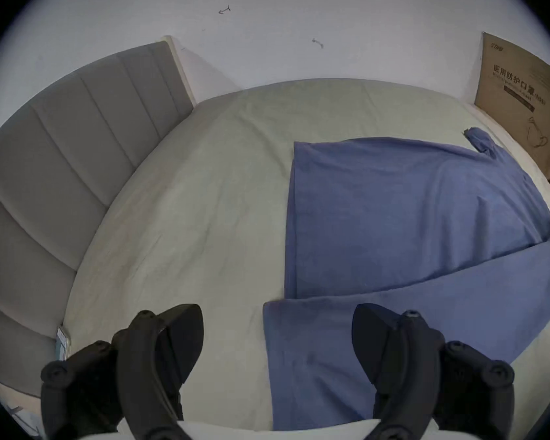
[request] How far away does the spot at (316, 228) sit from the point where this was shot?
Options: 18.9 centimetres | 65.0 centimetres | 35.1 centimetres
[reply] 18.9 centimetres
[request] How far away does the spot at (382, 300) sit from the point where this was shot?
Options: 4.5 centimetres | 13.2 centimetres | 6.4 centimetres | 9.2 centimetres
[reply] 13.2 centimetres
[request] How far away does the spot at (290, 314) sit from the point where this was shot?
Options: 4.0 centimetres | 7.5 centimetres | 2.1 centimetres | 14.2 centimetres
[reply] 14.2 centimetres
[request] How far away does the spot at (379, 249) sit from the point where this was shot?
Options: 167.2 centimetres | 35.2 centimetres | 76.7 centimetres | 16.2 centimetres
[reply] 16.2 centimetres
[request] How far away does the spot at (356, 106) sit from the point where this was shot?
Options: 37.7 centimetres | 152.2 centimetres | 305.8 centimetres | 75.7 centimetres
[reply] 37.7 centimetres
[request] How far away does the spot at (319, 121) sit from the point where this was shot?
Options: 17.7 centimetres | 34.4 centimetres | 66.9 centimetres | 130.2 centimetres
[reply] 34.4 centimetres
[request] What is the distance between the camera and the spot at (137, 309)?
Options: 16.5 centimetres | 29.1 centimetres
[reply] 16.5 centimetres
